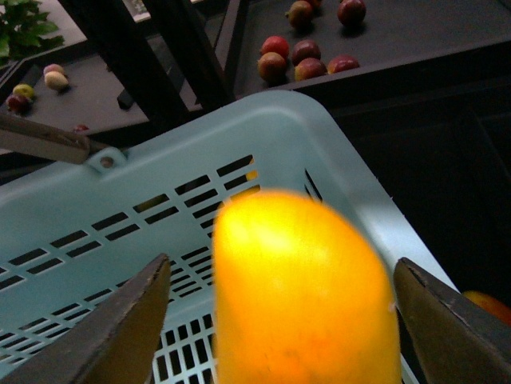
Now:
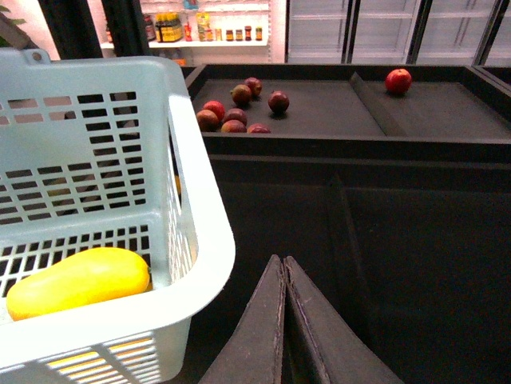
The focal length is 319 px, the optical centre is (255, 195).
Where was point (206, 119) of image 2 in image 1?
[272, 65]
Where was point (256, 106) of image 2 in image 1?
[322, 24]
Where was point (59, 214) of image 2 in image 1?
[184, 298]
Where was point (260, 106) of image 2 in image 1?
[326, 22]
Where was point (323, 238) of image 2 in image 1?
[472, 203]
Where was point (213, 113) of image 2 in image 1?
[277, 53]
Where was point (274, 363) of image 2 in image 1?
on the gripper
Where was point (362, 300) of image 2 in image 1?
out of view
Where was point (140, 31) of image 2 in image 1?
out of view
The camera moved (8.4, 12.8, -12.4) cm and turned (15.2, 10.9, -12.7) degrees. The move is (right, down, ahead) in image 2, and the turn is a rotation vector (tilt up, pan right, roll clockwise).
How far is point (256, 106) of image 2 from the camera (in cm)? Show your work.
In image 1: (322, 24)
Lens distortion: small
Without the rotation = (322, 24) rotated by (-15.2, -10.9, 12.7) degrees = (280, 134)
Shift in y = 134 - 106 = 28 px
Pixels from centre = 134 - 195 = -61 px
Depth = (focal length · move down - pixels from centre · move ahead) / shift = (319 · 12.8 - (-61) · (-12.4)) / 28 = (4083.2 - 756.4) / 28 = 3326.8 / 28 = 118.8 cm
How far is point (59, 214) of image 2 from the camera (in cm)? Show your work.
In image 1: (184, 298)
Lens distortion: small
Without the rotation = (184, 298) rotated by (-15.2, -10.9, 12.7) degrees = (65, 384)
Shift in y = 384 - 214 = 170 px
Pixels from centre = 384 - 195 = 189 px
Depth = (focal length · move down - pixels from centre · move ahead) / shift = (319 · 12.8 - 189 · (-12.4)) / 170 = (4083.2 - (-2343.6)) / 170 = 6426.8 / 170 = 37.8 cm
